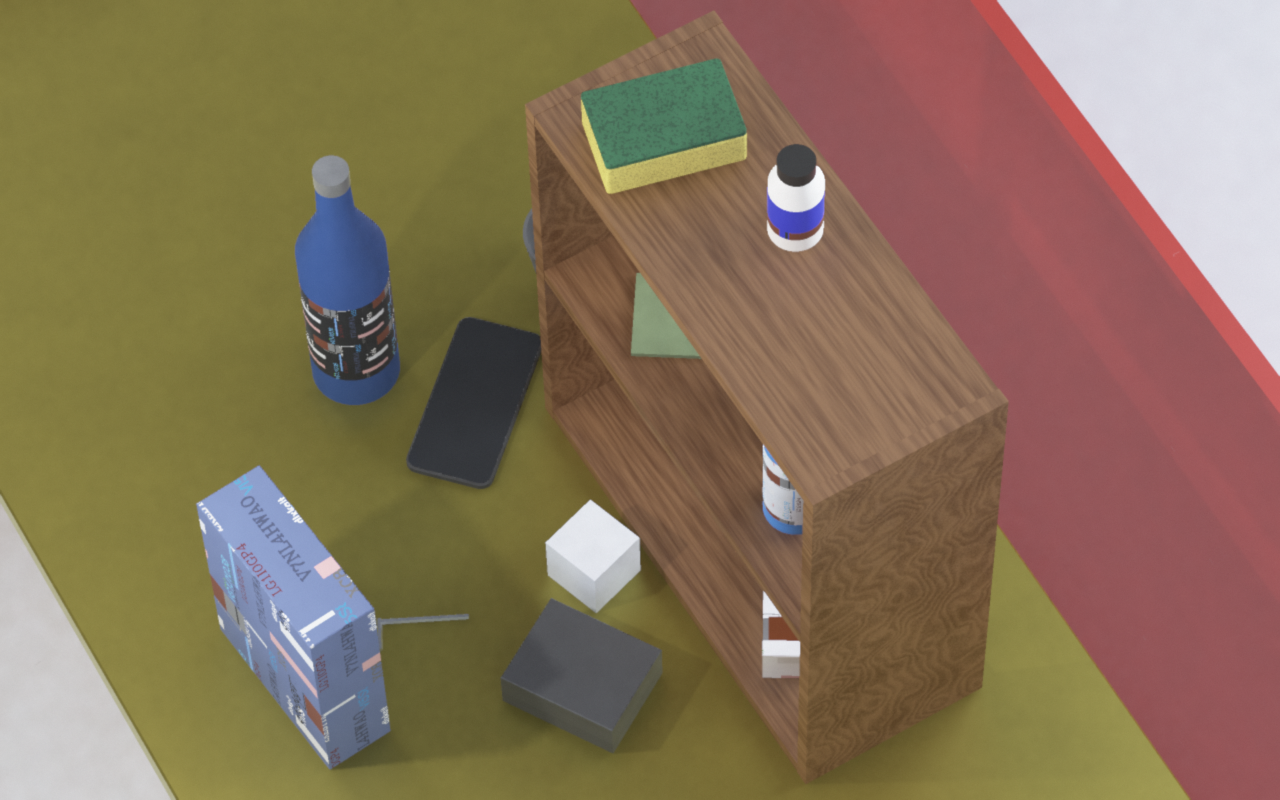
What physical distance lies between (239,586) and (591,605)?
318 mm

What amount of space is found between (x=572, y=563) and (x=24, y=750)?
1.017 m

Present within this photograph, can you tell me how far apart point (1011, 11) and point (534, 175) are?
1547 mm

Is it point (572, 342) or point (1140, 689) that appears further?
point (1140, 689)

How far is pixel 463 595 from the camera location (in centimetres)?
398.5

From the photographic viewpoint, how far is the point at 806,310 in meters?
3.590

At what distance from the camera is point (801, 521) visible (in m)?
3.724

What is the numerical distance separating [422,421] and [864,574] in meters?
0.567

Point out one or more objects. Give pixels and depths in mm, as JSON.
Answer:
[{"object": "phone", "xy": [474, 403], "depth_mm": 4073}, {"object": "sponge", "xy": [663, 125], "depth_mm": 3633}]

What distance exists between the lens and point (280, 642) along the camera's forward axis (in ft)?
12.478

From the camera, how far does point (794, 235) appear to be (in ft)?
11.808

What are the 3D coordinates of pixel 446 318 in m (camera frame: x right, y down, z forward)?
(-0.168, -0.071, 4.129)

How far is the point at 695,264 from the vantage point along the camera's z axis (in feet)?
11.855

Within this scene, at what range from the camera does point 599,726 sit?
12.715ft

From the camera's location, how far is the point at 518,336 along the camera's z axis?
4108mm

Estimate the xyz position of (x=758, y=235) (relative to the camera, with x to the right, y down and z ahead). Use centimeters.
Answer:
(9.0, -12.5, 362.6)

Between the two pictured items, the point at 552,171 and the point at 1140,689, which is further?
the point at 1140,689

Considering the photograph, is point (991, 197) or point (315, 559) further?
point (991, 197)
